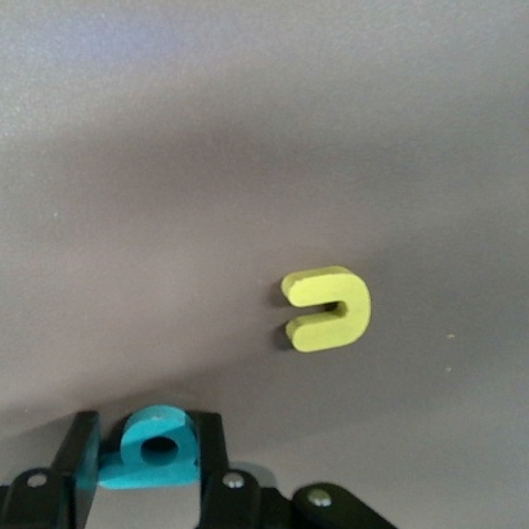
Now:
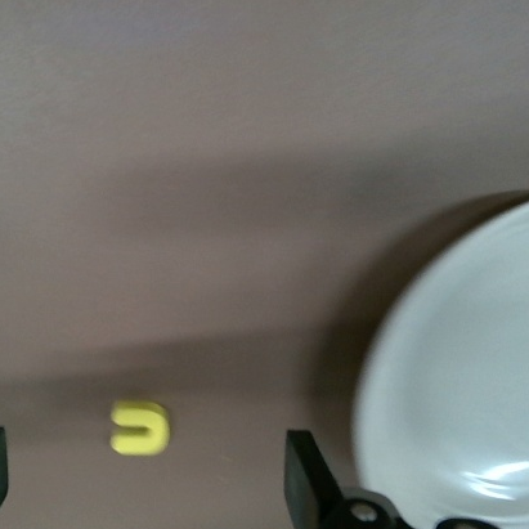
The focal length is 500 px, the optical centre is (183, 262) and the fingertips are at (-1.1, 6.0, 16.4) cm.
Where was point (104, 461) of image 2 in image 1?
[290, 373]
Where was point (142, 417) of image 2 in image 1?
[328, 287]
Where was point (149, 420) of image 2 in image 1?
[340, 289]
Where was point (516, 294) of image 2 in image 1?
out of view
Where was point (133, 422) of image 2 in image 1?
[318, 297]
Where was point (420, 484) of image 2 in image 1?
out of view
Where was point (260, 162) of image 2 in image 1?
out of view
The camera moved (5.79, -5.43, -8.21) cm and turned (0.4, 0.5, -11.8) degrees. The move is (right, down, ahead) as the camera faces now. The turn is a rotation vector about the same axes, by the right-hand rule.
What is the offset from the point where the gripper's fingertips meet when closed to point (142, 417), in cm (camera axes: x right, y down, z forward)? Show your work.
Same point in image 1: (328, 287)
Lens distortion: small
Corrected for the turn = (328, 287) rotated by (-0.4, -0.5, 11.8) degrees = (315, 319)
Shift in x = 315 − 142 = 173 px
Pixels from centre = 315 − 183 = 132 px
Depth = (focal length × move right − pixels from centre × move ahead) / shift = (500 × 5.79 − 132 × (-8.21)) / 173 = (2895 − (-1083.72)) / 173 = 3978.72 / 173 = 23.0 cm
Right of the camera = (x − centre x) × depth / focal length = (142 − 183) × 23.0 / 500 = -1.9 cm
Down from the camera = (y − centre y) × depth / focal length = (417 − 262) × 23.0 / 500 = 7.1 cm
From the fingertips = (right, down, depth) − fingertips = (-1.9, 7.1, 23.0) − (-1.1, 6.0, 16.4) = (-0.8, 1.1, 6.6) cm
Between the fingers? no
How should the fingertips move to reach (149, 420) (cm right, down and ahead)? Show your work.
Same point in image 1: (340, 289)
Lens distortion: small
Corrected for the turn = (340, 289) rotated by (-0.4, -0.5, 11.8) degrees = (326, 323)
Shift in x = 326 − 149 = 177 px
Pixels from centre = 326 − 183 = 143 px
Depth = (focal length × move right − pixels from centre × move ahead) / shift = (500 × 5.79 − 143 × (-8.21)) / 177 = (2895 − (-1174.03)) / 177 = 4069.03 / 177 = 23.0 cm
Right of the camera = (x − centre x) × depth / focal length = (149 − 183) × 23.0 / 500 = -1.6 cm
Down from the camera = (y − centre y) × depth / focal length = (420 − 262) × 23.0 / 500 = 7.3 cm
From the fingertips = (right, down, depth) − fingertips = (-1.6, 7.3, 23.0) − (-1.1, 6.0, 16.4) = (-0.5, 1.3, 6.6) cm
Between the fingers? no
